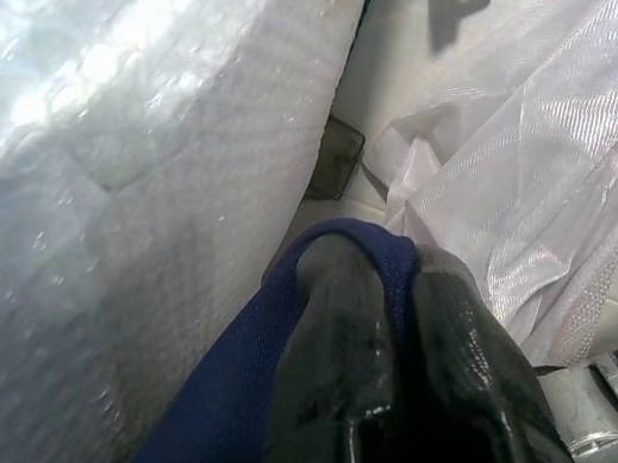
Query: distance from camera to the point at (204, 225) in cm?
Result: 14.9 cm
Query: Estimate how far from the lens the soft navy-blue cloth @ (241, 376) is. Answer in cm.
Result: 10.9 cm
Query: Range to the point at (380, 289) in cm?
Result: 7.0 cm
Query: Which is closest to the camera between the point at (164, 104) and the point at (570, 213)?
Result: the point at (164, 104)
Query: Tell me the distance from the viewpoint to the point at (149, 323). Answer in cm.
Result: 14.2 cm
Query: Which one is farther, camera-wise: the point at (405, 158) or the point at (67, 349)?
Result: the point at (405, 158)
